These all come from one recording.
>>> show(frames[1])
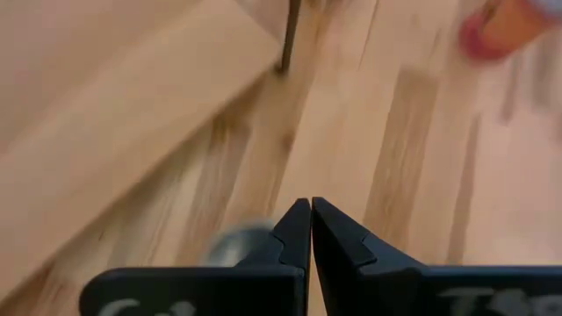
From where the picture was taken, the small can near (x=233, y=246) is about 274 mm away.
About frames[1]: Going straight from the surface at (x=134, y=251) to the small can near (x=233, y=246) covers 93 mm.
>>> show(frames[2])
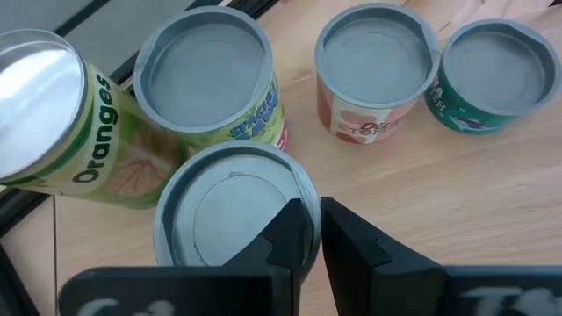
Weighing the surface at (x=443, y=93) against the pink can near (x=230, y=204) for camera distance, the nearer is the pink can near (x=230, y=204).
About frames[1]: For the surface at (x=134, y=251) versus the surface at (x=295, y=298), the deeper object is the surface at (x=134, y=251).
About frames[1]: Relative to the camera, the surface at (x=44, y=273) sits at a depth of 259 mm.
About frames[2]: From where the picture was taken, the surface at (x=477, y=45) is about 180 mm away.
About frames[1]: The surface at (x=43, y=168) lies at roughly 229 mm from the camera.
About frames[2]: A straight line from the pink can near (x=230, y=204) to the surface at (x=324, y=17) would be 241 mm long.
